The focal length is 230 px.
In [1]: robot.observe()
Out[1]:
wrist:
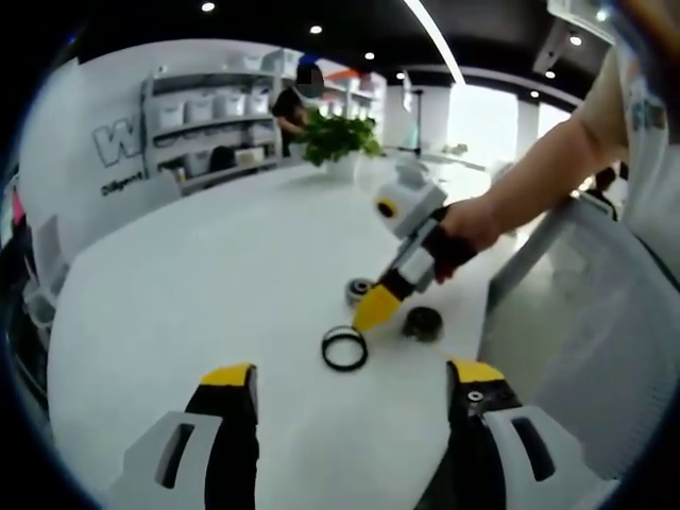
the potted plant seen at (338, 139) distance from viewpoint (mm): 775
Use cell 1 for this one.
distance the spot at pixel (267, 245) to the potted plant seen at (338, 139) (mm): 579
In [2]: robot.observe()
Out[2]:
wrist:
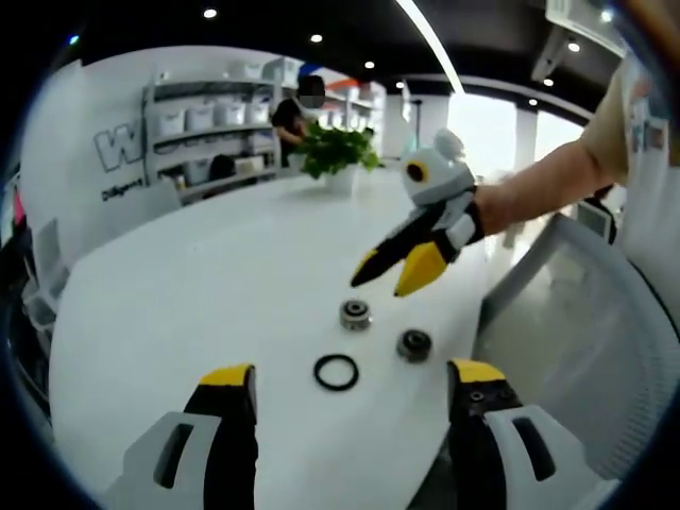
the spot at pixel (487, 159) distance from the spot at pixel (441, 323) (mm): 5252
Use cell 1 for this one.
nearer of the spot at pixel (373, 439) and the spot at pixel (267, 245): spot at pixel (373, 439)
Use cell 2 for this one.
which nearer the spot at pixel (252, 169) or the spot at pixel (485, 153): spot at pixel (252, 169)
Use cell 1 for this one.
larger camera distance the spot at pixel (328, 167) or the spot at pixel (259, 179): spot at pixel (259, 179)
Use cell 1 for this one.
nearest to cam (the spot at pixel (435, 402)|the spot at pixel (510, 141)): spot at pixel (435, 402)
